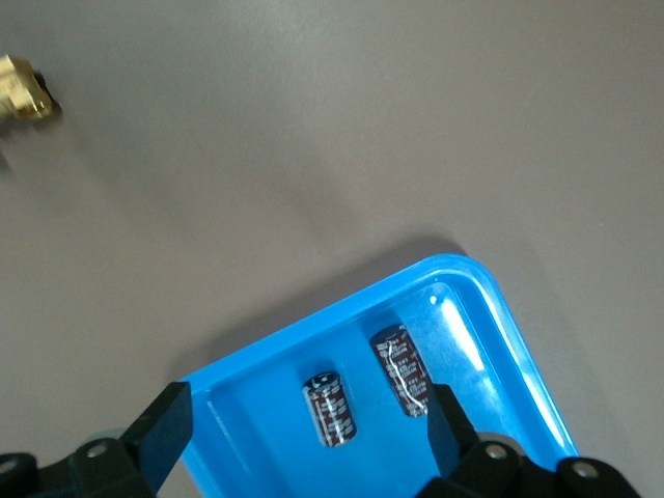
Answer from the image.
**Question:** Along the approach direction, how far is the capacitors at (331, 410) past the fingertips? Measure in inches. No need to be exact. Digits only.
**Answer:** 4

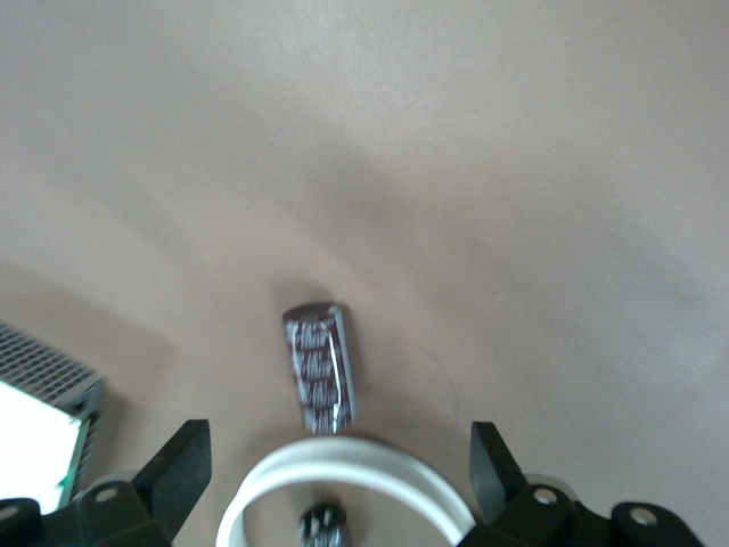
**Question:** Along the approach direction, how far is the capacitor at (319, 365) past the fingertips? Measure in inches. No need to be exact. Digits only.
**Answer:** 2

